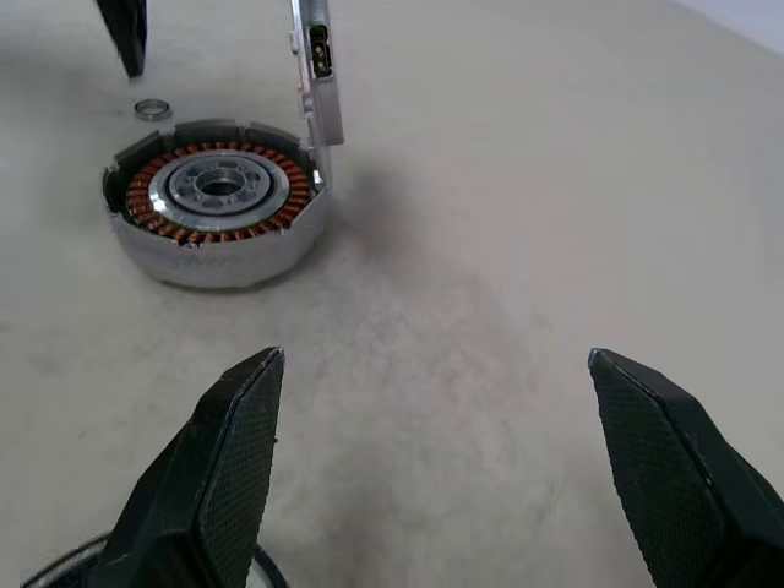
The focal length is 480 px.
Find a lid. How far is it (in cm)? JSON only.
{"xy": [311, 36], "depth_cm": 14.2}
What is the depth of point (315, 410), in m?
0.151
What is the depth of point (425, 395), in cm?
16.1
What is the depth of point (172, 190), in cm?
18.5
